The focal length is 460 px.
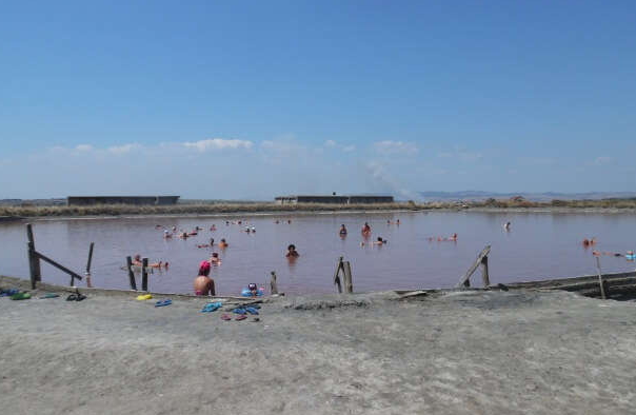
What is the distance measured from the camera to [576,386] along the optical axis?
7046 millimetres

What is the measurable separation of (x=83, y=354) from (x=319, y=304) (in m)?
5.46

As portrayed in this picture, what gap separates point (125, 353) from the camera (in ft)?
27.7

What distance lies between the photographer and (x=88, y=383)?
741 cm

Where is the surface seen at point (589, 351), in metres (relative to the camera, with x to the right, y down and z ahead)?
(4.91, 2.60, 8.39)

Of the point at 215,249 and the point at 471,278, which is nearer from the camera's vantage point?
the point at 471,278

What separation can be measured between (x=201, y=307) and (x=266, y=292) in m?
5.95

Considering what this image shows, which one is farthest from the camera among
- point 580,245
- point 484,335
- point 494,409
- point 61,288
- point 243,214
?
point 243,214

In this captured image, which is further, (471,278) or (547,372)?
(471,278)

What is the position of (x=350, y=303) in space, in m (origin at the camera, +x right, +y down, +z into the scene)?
(0.82, 2.47, 11.89)

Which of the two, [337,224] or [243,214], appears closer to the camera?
[337,224]

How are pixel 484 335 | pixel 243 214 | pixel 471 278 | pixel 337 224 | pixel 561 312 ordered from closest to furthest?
1. pixel 484 335
2. pixel 561 312
3. pixel 471 278
4. pixel 337 224
5. pixel 243 214

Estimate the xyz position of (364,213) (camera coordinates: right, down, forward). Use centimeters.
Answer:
(812, 102, 7987)

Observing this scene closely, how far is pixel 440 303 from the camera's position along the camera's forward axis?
1193cm

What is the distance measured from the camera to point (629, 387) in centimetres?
701

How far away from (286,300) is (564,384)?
6980mm

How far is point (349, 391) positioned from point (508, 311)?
5978mm

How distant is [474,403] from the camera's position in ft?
21.2

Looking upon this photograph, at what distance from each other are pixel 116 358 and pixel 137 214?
227 feet

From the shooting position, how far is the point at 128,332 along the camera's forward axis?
32.0 feet

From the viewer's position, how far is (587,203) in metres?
78.4

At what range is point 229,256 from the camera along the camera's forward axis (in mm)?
29146

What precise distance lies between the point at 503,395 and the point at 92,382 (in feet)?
20.7
